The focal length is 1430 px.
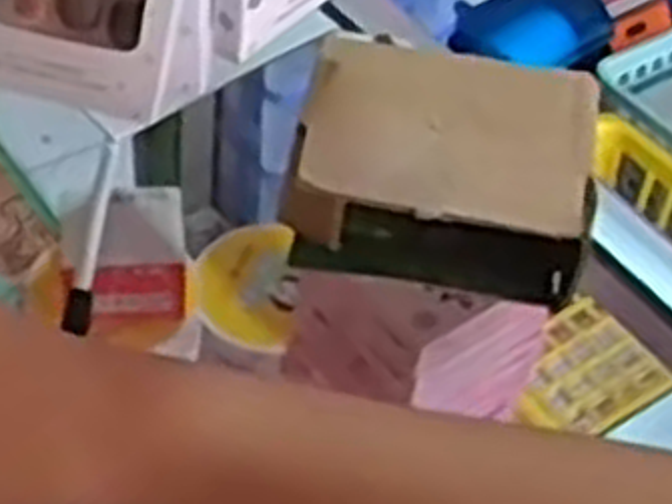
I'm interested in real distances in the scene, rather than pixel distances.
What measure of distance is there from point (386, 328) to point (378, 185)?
0.11 metres

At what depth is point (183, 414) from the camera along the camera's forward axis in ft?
1.19

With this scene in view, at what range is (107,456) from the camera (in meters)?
0.35

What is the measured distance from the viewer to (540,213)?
471mm

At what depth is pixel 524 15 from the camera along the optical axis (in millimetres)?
883

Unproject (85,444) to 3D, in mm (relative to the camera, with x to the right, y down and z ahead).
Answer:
(-60, 46, 347)

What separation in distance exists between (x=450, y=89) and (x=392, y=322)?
0.12 meters

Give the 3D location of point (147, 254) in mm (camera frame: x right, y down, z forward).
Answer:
(-87, 1, 660)

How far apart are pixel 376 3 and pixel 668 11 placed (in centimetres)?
40.8

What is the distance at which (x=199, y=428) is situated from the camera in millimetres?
359

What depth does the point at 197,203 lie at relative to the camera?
84.3 cm

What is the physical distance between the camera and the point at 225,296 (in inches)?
28.02

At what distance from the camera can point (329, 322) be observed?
24.03 inches

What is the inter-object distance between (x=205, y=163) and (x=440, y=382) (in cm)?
27.4

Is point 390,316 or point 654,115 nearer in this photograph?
point 390,316

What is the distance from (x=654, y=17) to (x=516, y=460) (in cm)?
63.9

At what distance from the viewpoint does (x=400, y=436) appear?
1.230 feet

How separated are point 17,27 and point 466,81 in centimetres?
16.4

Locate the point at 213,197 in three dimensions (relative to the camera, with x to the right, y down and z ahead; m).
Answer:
(-0.072, -0.032, 0.839)
